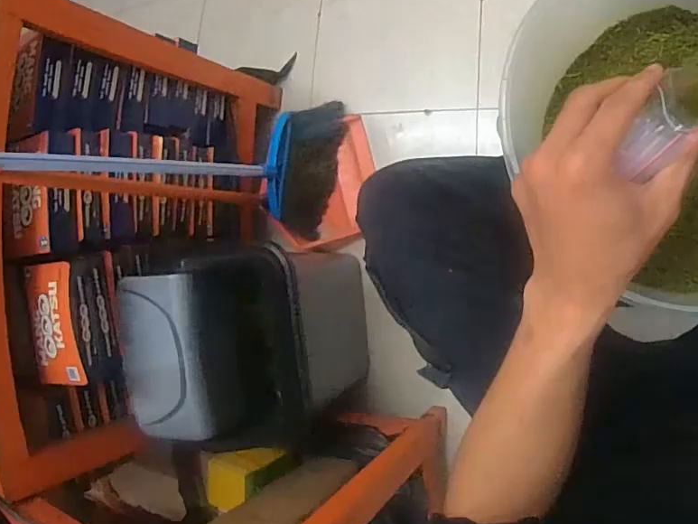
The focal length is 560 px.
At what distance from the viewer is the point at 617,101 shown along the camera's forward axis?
0.254 meters

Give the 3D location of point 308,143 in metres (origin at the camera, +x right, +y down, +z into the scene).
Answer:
(-0.095, -0.251, 1.201)

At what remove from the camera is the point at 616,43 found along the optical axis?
45.2 cm

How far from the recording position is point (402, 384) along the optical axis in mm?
1116

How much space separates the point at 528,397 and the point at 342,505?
0.494 m

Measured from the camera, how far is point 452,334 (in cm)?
54.3

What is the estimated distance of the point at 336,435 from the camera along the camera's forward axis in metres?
1.084

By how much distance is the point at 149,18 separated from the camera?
152.3 cm

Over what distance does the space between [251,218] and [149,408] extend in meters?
0.485

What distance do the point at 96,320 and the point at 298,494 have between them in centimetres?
46.0

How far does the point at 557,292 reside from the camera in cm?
29.1

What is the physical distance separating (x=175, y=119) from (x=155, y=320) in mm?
393

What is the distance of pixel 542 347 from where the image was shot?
0.308 m

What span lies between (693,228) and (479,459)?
0.258 metres

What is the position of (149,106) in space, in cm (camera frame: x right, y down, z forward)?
(-39.3, -26.7, 97.1)

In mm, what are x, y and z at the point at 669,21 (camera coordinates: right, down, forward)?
(288, -228, 419)

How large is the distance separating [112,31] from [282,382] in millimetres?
674

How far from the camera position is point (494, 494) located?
13.27 inches
